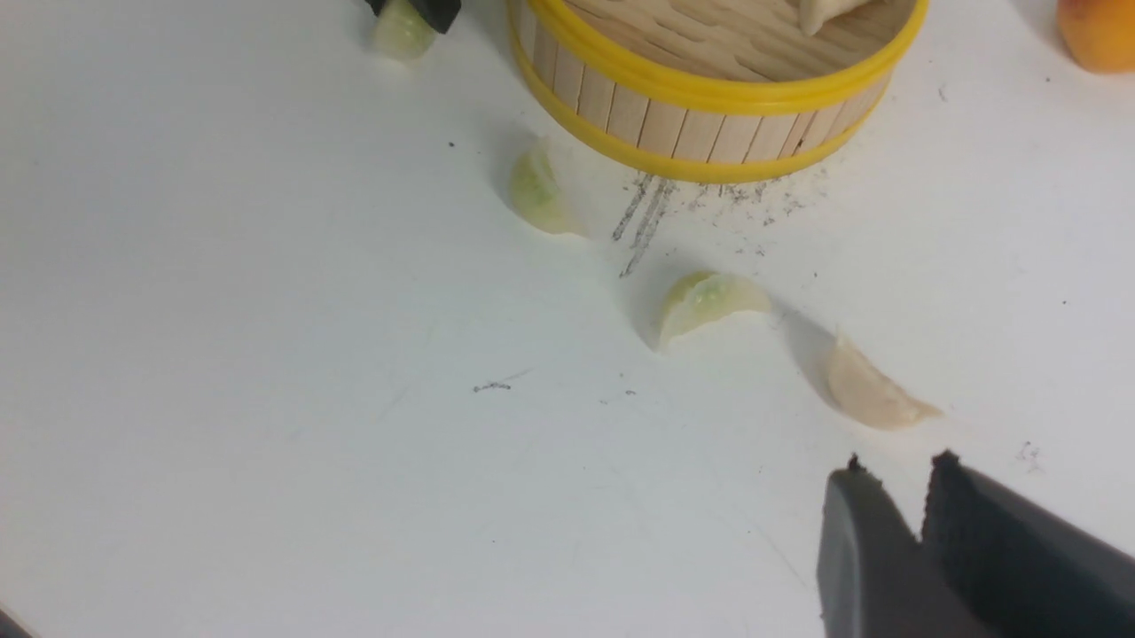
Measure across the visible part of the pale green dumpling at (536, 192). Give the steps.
Physical size ≈ 4.2 cm
Endpoints: (521, 155), (554, 233)
Size in pixels = √((554 − 521)² + (233 − 155)²) = 85 px
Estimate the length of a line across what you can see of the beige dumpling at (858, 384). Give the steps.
Physical size ≈ 4.7 cm
Endpoints: (828, 361), (910, 425)
Size in pixels = √((910 − 828)² + (425 − 361)²) = 104 px
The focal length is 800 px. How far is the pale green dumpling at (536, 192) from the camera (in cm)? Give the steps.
Distance from the camera = focal length × physical size ÷ size in pixels = 800 × 4.2 ÷ 85 = 39.5 cm
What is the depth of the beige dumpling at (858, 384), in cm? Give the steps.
Distance from the camera = focal length × physical size ÷ size in pixels = 800 × 4.7 ÷ 104 = 36.2 cm
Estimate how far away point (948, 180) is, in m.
0.449
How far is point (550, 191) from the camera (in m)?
0.393
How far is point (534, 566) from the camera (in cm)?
33.5
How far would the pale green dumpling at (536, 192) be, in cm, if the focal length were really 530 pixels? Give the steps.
Distance from the camera = focal length × physical size ÷ size in pixels = 530 × 4.2 ÷ 85 = 26.2 cm
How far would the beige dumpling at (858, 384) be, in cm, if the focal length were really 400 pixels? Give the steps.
Distance from the camera = focal length × physical size ÷ size in pixels = 400 × 4.7 ÷ 104 = 18.1 cm
